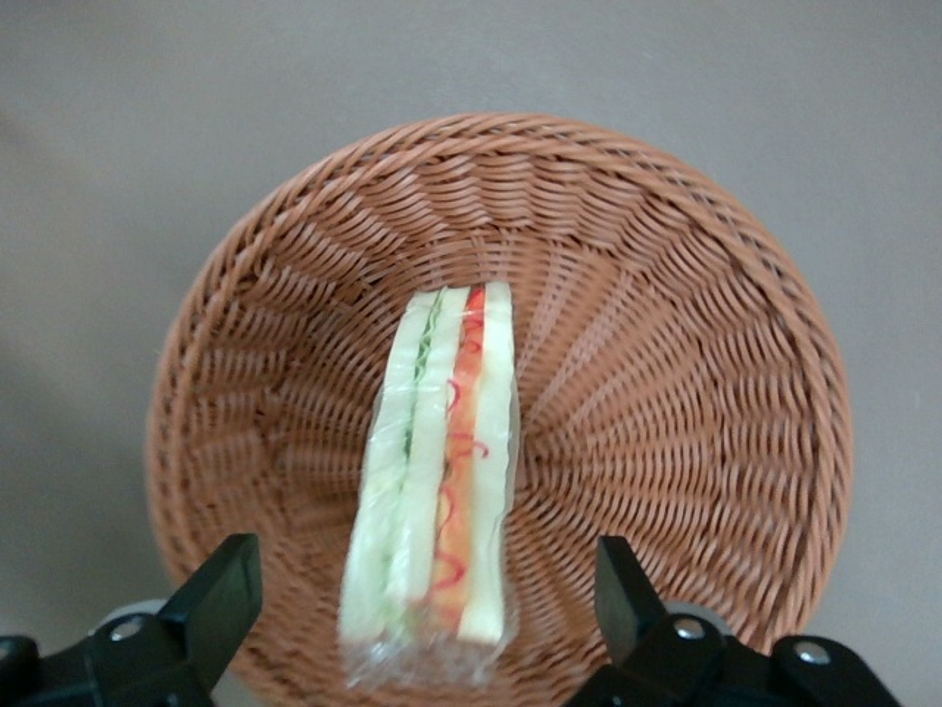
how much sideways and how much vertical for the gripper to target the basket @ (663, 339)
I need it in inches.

Adjust 4.0 inches to the right and 1.7 inches up.

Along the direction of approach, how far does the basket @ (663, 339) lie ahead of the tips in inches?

Approximately 4.5 inches.

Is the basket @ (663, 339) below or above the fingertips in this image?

In the image, the basket @ (663, 339) is above the fingertips.

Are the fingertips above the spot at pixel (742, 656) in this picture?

Yes.

